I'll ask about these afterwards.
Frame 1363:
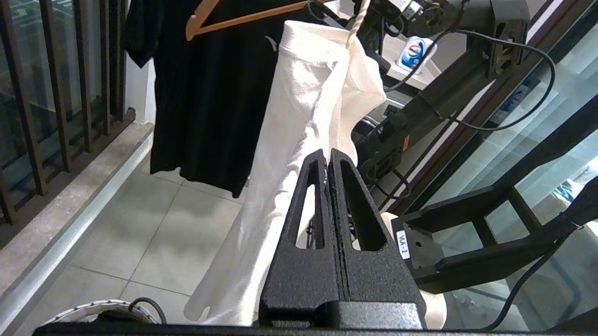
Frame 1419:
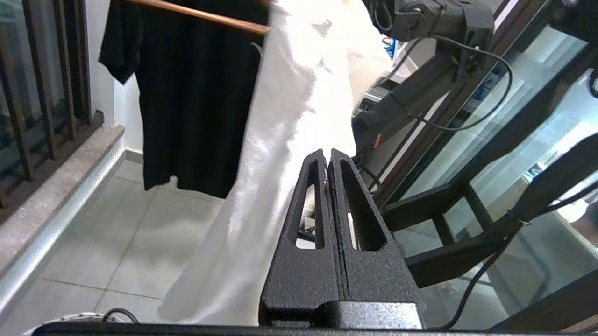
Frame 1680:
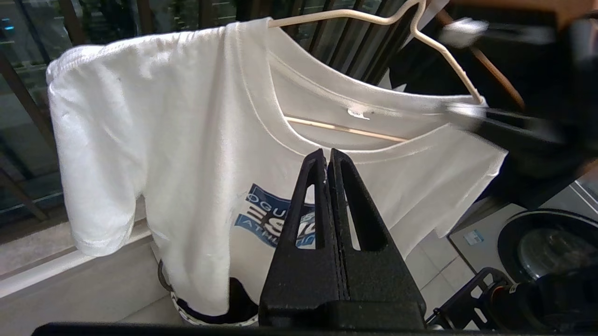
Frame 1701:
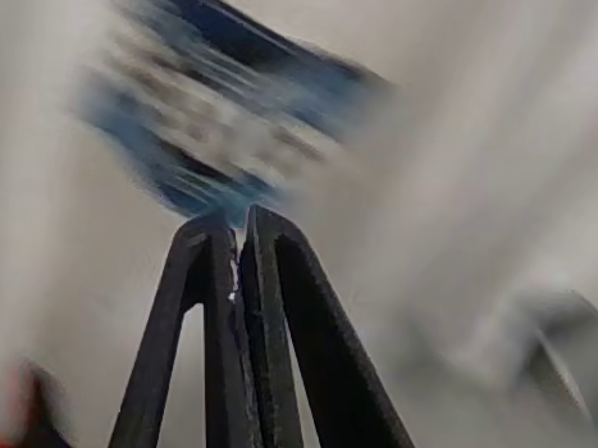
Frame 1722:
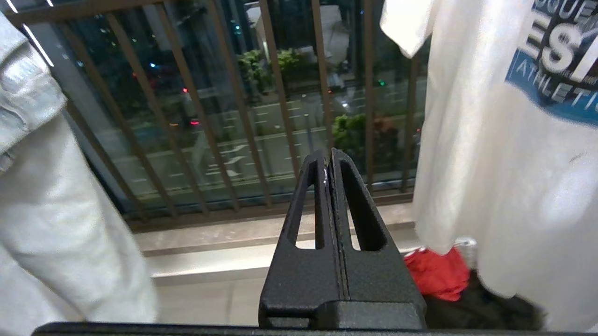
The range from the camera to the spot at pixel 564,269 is 47.6 cm.
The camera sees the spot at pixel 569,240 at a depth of 44.7 cm.
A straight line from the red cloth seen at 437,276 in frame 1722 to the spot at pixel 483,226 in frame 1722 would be 23.8 cm long.
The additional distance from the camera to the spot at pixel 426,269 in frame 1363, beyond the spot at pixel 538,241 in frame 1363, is 6.6 cm.
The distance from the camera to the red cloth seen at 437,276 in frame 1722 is 77.5 cm.
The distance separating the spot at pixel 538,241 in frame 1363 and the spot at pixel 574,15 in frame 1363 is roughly 128.0 cm.
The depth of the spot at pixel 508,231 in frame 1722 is 52.1 cm.
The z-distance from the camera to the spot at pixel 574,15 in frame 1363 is 108.9 cm.
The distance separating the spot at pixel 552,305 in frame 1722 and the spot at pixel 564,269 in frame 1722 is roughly 8.9 cm.
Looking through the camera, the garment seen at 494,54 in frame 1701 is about 42.0 cm away.
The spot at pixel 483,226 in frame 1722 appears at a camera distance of 59.8 cm.
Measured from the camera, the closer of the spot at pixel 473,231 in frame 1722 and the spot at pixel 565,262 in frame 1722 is the spot at pixel 565,262 in frame 1722.
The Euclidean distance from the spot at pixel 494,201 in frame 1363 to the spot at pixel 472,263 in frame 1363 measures 7.9 cm.
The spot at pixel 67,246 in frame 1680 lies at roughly 80.8 cm from the camera.
